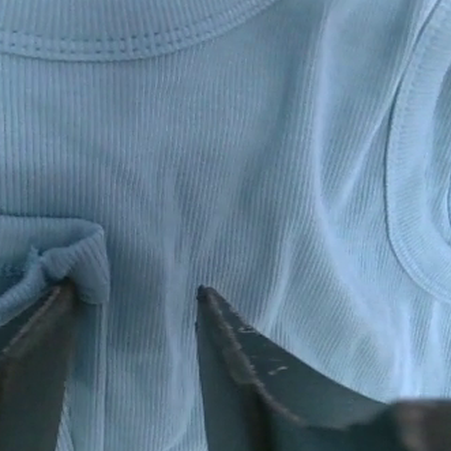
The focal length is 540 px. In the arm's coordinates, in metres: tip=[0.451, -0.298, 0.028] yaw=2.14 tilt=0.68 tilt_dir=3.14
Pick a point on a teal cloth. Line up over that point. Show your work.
Teal cloth: at (255, 120)
Where the gripper would land: (130, 292)
Gap right in the image ≈ 0.038 m
Gap up in the image ≈ 0.047 m
Image right, in the arm's axes = (cos(yaw), sin(yaw)) = (cos(2.14), sin(2.14)) = (-0.539, 0.842)
Image up, in the arm's axes = (-sin(yaw), cos(yaw)) = (-0.842, -0.539)
Move = gap right * image right + gap up * image up = 0.038 * (-0.539, 0.842) + 0.047 * (-0.842, -0.539) = (-0.060, 0.007) m
New position = tip + move = (0.451, -0.298) + (-0.060, 0.007) = (0.391, -0.291) m
Distance to move = sqrt((-0.060)^2 + 0.007^2) = 0.060 m
Already lined up (within 0.02 m)? 0.060 >= 0.02, so no
